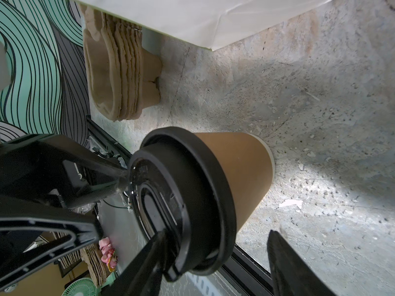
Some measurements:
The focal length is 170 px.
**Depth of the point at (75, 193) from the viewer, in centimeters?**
17.0cm

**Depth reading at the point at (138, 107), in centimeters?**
22.9cm

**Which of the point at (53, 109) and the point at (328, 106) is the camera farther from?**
The point at (53, 109)

